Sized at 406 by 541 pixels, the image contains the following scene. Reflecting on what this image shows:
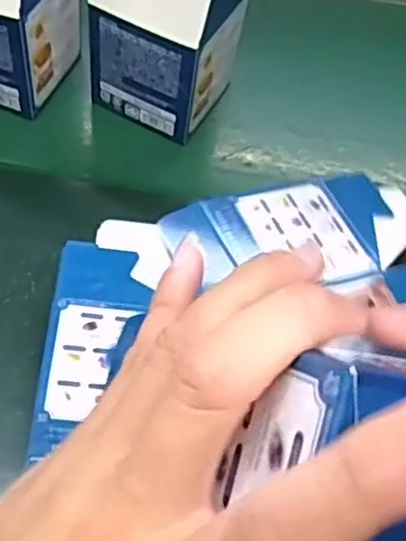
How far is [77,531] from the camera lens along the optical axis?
149 millimetres

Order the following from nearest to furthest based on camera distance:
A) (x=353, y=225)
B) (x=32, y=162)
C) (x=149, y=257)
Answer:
(x=149, y=257), (x=353, y=225), (x=32, y=162)

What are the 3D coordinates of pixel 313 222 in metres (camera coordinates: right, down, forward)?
(0.070, -0.031, 0.430)

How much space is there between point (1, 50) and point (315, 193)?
22.8 centimetres

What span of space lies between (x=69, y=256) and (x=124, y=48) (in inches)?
5.87

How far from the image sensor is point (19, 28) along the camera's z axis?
0.417 meters

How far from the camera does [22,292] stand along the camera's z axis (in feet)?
1.365

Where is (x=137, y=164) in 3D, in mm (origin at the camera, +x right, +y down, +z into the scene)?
(-51, -82, 511)

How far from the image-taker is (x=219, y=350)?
0.462 feet

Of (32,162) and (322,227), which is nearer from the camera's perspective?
(322,227)

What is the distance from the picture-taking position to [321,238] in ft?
1.387

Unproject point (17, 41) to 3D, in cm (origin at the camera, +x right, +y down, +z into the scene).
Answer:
(-12.0, -14.9, 42.6)

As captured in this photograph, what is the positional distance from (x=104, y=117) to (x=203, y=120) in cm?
7.5

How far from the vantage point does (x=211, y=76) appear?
18.35 inches

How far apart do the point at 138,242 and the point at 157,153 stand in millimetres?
132

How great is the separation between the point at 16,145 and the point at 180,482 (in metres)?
0.415

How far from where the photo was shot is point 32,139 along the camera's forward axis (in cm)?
50.8

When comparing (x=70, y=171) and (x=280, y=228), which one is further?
(x=70, y=171)

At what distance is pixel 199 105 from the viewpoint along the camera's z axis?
1.563ft

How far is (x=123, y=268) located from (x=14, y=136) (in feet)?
0.597

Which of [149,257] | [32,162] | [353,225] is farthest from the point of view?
[32,162]

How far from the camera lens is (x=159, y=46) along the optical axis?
426mm
